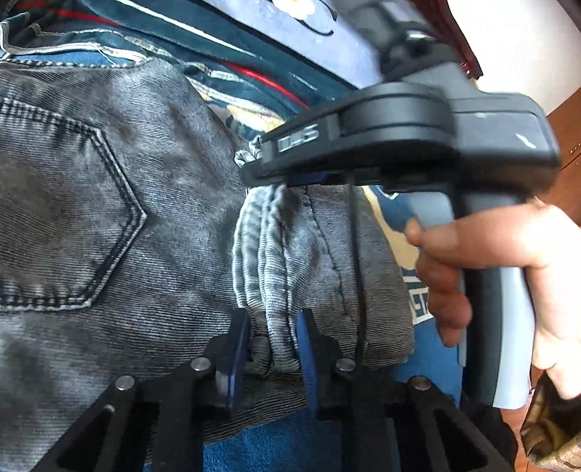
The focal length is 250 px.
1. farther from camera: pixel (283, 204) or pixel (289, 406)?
pixel (283, 204)
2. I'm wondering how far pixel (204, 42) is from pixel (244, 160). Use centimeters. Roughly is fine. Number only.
19
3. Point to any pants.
(275, 255)
